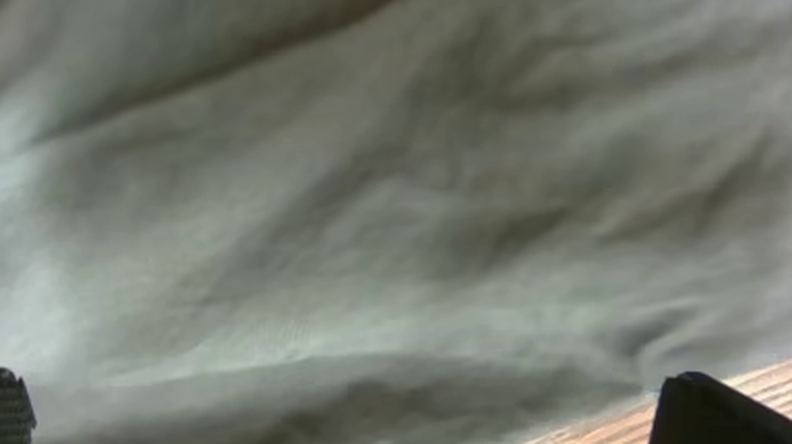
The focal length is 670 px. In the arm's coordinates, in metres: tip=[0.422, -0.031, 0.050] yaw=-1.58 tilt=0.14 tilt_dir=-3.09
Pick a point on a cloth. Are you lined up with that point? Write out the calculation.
Cloth: at (298, 114)
Going straight down, the gripper lands at: (340, 181)
Gap right in the picture ≈ -0.008 m
Gap up in the picture ≈ 0.016 m
Picture right, in the arm's axes = (cos(yaw), sin(yaw)) = (cos(-1.58), sin(-1.58)) = (-0.009, -1.000)
Picture up, in the arm's axes = (-sin(yaw), cos(yaw)) = (1.000, -0.009)
Move = gap right × picture right + gap up × picture up = -0.008 × (-0.009, -1.000) + 0.016 × (1.000, -0.009) = (0.016, 0.008) m
Target = tip + move = (0.422, -0.031) + (0.016, 0.008) = (0.438, -0.023) m
Length of the move = √(0.016² + 0.008²) = 0.018 m
Lined up (within 0.02 m)? 0.018 < 0.02, so yes
